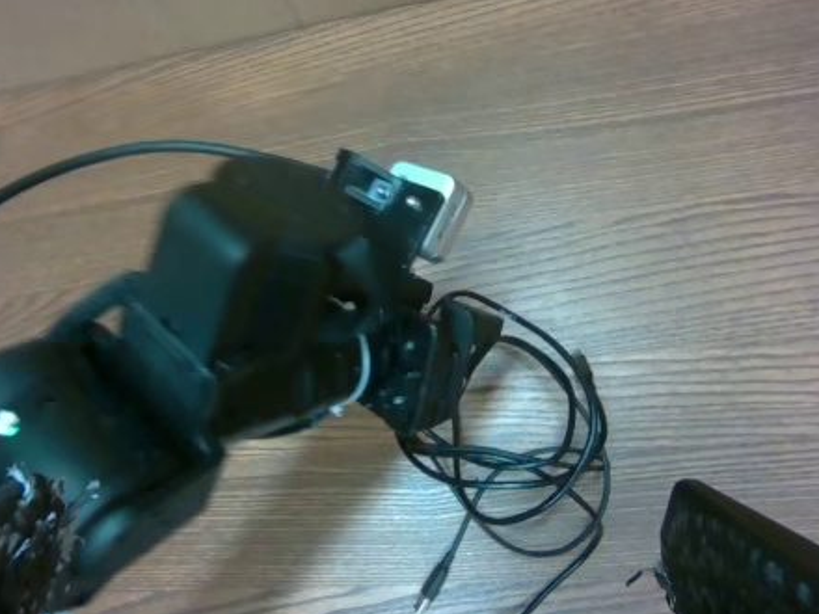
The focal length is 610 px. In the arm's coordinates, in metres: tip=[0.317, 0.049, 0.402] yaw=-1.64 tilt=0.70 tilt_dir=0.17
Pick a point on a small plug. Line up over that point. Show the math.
Small plug: at (434, 585)
Where the gripper would land: (476, 456)
Offset right in the image ≈ -0.034 m
Offset up in the image ≈ -0.098 m
Image right, in the arm's axes = (cos(yaw), sin(yaw)) = (cos(-1.64), sin(-1.64)) = (-0.069, -0.998)
Image up, in the arm's axes = (-sin(yaw), cos(yaw)) = (0.998, -0.069)
Move = offset right × image right + offset up × image up = -0.034 × (-0.069, -0.998) + (-0.098) × (0.998, -0.069) = (-0.095, 0.041) m
Goal = tip + move = (0.317, 0.049) + (-0.095, 0.041) = (0.222, 0.090) m
Length of the move = √((-0.095)² + 0.041²) = 0.103 m
Already lined up (within 0.02 m)? 0.103 ≥ 0.02, so no
